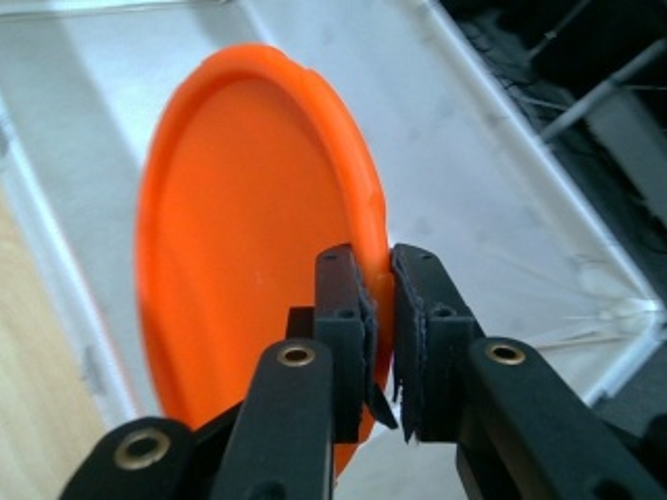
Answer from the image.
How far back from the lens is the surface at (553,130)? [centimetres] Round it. 179 cm
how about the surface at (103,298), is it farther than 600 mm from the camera no
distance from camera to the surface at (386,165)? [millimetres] 413 mm
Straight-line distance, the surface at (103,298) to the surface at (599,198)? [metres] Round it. 1.92 m
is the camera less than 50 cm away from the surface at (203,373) yes
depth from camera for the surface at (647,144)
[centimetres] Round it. 139 cm
